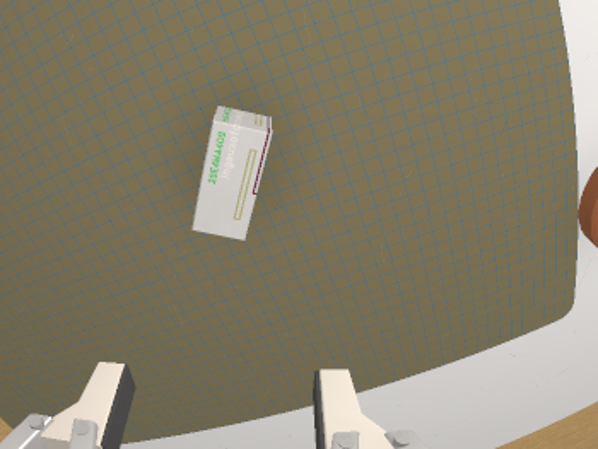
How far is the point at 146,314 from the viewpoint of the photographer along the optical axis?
1.078 feet

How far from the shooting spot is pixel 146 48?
23.3cm

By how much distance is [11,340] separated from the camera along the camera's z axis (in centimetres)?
33.7

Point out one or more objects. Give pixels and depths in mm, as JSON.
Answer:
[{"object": "box", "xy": [231, 173], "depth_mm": 241}]

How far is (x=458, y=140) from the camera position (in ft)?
0.905

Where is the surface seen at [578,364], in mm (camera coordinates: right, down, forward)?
(310, 153, 412)

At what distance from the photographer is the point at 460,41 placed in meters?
0.244

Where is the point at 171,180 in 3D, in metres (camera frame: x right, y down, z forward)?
(-0.081, -0.028, 0.275)

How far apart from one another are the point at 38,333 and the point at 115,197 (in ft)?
0.537

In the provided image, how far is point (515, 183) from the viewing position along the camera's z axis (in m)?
0.294

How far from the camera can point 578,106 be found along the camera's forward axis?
0.268 m

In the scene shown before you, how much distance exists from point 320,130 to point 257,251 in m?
0.095

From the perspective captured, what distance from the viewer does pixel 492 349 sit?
380 millimetres

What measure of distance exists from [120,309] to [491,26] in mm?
330

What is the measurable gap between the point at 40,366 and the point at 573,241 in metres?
0.484
